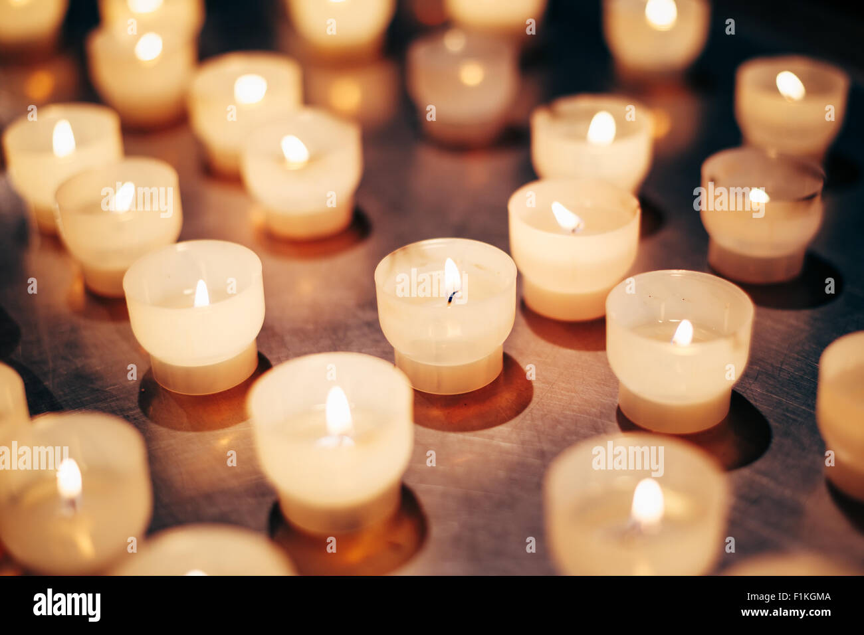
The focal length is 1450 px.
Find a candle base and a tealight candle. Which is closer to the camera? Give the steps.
Candle base: pixel (673, 412), depth ≈ 53.4 cm
Tealight candle: pixel (635, 506), depth ≈ 48.3 cm
Comparison: 48.3 < 53.4
Closer: tealight candle
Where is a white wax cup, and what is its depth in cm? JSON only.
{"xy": [333, 439], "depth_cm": 51.6}
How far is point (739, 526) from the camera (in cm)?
49.7
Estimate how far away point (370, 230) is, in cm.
67.8
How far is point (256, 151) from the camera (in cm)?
66.7
